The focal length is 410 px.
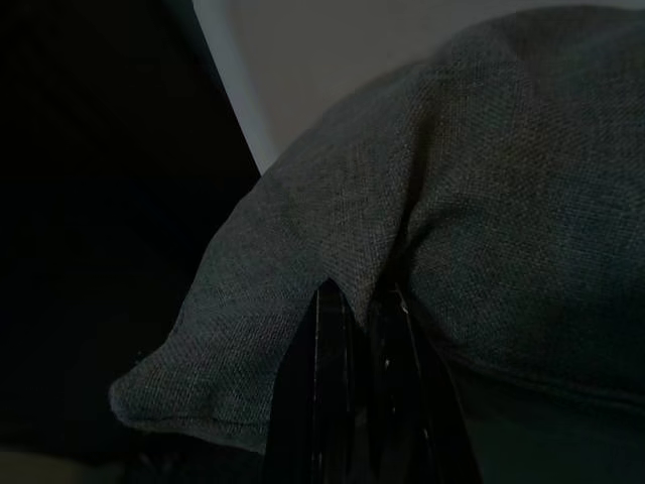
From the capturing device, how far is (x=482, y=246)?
9.2 centimetres

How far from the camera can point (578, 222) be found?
3.46 inches

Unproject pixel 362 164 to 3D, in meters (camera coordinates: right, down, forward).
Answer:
(0.009, -0.019, 0.102)

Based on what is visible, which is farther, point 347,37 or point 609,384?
point 347,37

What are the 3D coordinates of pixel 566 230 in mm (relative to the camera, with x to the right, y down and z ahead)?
(52, -2, 88)

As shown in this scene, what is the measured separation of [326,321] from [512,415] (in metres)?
0.054

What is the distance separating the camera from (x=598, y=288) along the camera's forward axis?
8.8 centimetres

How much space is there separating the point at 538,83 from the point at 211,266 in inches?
3.95

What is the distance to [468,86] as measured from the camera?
0.097 m

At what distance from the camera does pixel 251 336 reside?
10.0 cm

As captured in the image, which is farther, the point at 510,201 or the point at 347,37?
the point at 347,37

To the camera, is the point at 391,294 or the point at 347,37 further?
the point at 347,37

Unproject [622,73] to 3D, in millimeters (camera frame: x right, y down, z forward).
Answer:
(72, -40, 98)

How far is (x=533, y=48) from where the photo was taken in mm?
113

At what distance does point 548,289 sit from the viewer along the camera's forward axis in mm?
89

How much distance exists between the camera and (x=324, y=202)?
0.106 meters

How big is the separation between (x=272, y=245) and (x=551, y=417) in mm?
82

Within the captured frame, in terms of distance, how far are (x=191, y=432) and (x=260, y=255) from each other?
0.047 meters

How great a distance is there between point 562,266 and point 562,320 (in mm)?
12

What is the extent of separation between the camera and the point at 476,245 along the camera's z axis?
0.092 meters

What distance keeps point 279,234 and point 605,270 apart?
7.8cm
